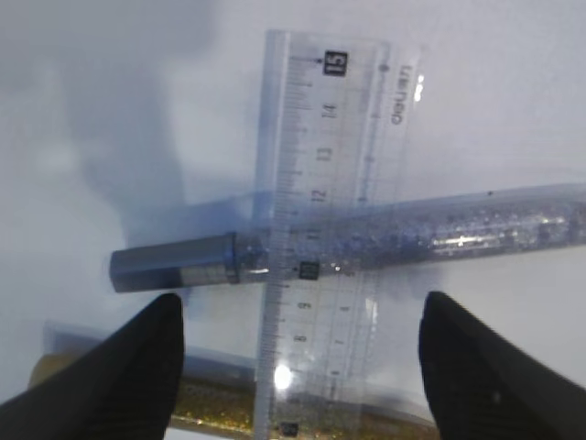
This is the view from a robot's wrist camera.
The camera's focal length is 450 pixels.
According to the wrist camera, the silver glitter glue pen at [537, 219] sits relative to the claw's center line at 29 millimeters up.
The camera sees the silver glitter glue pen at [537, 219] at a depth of 113 millimeters.
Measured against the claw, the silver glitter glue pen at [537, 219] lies right.
